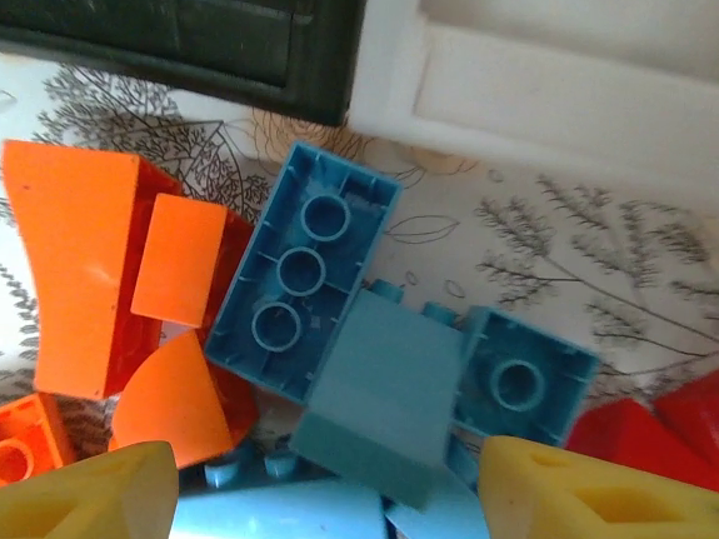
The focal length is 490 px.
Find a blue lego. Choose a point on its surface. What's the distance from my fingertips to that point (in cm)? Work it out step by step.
Where the fingertips would meet: pixel (328, 462), depth: about 9.3 cm
Blue lego: pixel (298, 279), depth: about 13.2 cm
Ahead = object depth - fingertip depth = 13.2 - 9.3 = 3.9 cm
Right of the fingertips: about -0.8 cm
Down from the fingertips: about -3.5 cm
Distance = sqrt(ahead^2 + right^2 + down^2) = sqrt(3.9^2 + (-0.8)^2 + (-3.5)^2) = 5.3 cm
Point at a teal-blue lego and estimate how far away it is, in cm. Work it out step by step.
Location: (373, 425)
Opposite edges: (325, 363), (449, 416)
Size in the image = sqrt((449 - 325)^2 + (416 - 363)^2) = 135 px
True size: about 3.1 cm
Distance from the camera = focal length * true size / size in the image = 490 * 3.1 / 135 = 11.3 cm
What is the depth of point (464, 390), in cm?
12.7
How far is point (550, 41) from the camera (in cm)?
14.7
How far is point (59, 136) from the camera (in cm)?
16.0
